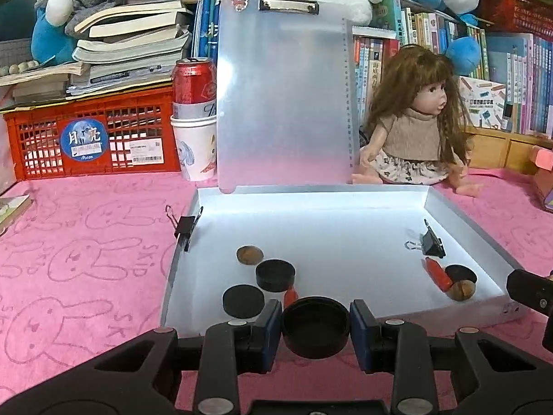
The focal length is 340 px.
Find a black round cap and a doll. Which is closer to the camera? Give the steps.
Black round cap: at (316, 326), depth ≈ 15.5 cm
Doll: at (416, 130), depth ≈ 51.5 cm
Comparison: 15.5 < 51.5
Closer: black round cap
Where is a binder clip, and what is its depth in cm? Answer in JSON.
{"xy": [431, 243], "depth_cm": 34.7}
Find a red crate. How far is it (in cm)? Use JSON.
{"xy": [92, 139], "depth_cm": 48.7}
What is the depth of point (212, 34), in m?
0.460
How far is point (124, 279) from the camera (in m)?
0.276
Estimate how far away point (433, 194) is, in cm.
42.8
